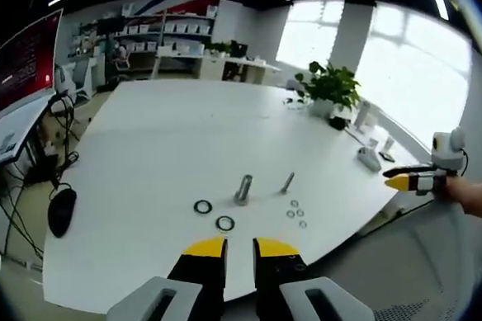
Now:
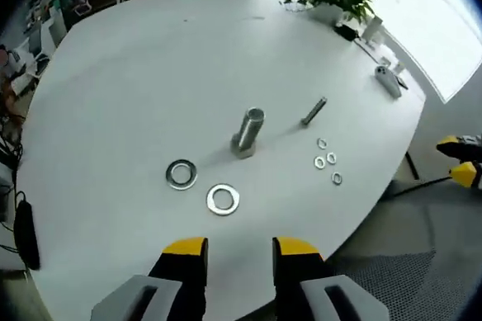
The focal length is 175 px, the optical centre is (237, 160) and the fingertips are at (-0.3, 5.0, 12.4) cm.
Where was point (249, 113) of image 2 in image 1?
[245, 175]
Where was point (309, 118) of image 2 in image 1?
[286, 186]
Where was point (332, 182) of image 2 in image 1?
[298, 226]
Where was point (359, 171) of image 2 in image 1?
[323, 222]
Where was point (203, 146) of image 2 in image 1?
[217, 195]
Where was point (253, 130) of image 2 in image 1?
[247, 185]
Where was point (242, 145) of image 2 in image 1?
[240, 197]
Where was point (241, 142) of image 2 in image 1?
[240, 195]
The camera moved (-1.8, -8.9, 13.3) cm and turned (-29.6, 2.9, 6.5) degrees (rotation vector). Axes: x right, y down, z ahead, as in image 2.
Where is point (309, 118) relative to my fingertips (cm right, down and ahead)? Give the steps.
Match in image 1: (286, 186)
Lens distortion: too large to triangulate
Estimated depth ≈ 23.4 cm
Right of the camera ≈ 10.5 cm
Down from the camera ≈ -6.2 cm
Offset = (right, down, depth) − fingertips = (10.5, -6.2, 23.4) − (-0.3, 5.0, 12.4) = (10.8, -11.2, 11.0) cm
Between the fingers? no
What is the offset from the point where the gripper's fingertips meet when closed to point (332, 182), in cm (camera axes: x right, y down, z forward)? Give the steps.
Match in image 1: (298, 226)
Lens distortion: too large to triangulate
Estimated depth ≈ 22.1 cm
Right of the camera ≈ 13.4 cm
Down from the camera ≈ 3.1 cm
Offset = (right, down, depth) − fingertips = (13.4, 3.1, 22.1) − (-0.3, 5.0, 12.4) = (13.7, -1.9, 9.7) cm
Between the fingers? no
